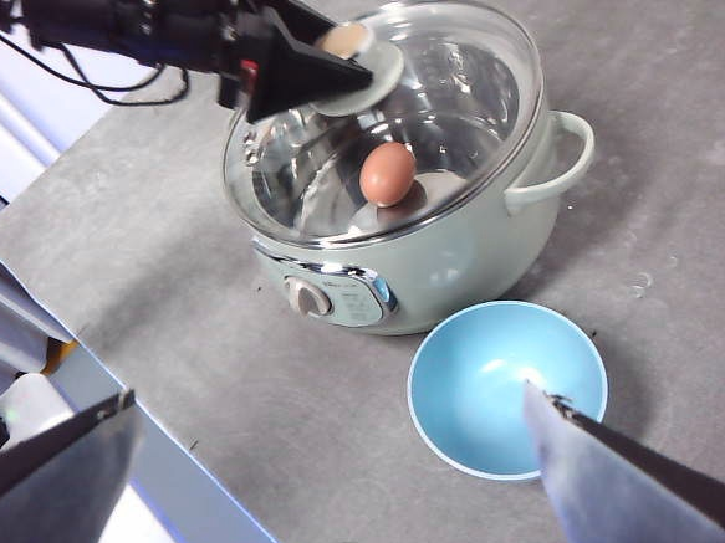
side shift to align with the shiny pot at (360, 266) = right 0.015 metres
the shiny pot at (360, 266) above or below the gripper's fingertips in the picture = above
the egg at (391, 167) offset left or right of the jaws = right 0.043 metres
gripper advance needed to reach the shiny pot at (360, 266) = 0.236 metres
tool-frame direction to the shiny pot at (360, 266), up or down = down
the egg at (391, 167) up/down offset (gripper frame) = up 0.007 metres
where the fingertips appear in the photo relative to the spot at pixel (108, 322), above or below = below
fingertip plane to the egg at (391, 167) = 0.341 metres
